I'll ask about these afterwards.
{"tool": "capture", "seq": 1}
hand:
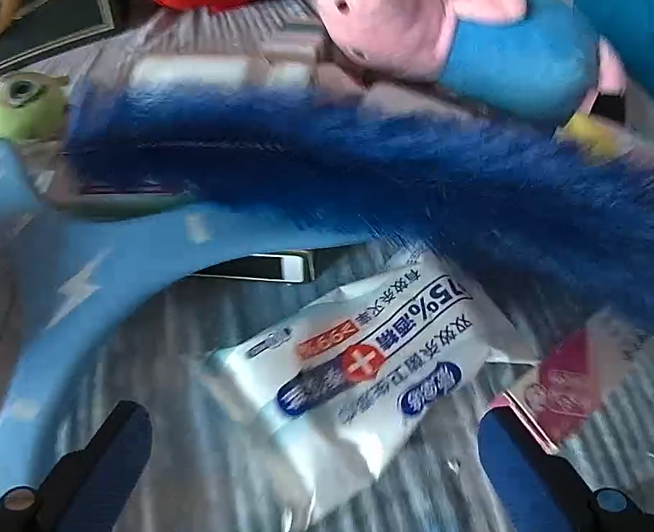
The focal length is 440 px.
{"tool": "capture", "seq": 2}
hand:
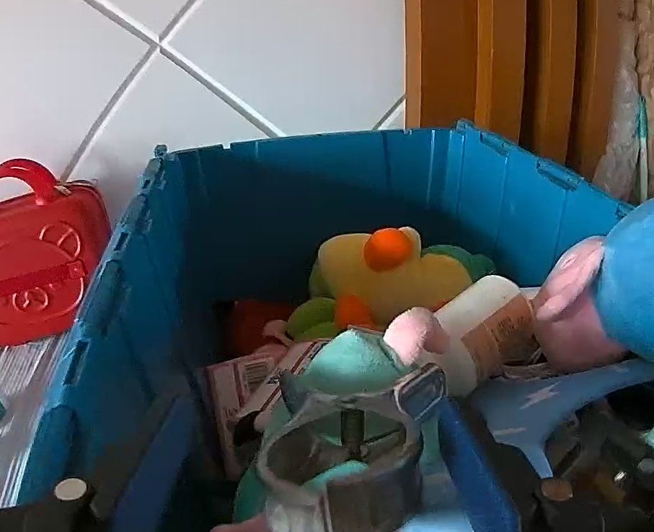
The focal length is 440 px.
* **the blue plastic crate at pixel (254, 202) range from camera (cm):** 55.8
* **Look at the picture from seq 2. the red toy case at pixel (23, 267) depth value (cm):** 57.3
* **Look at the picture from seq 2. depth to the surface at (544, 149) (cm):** 80.9
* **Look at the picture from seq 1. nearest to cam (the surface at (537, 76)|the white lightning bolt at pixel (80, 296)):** white lightning bolt at pixel (80, 296)
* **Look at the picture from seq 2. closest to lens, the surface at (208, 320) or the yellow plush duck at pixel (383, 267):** yellow plush duck at pixel (383, 267)
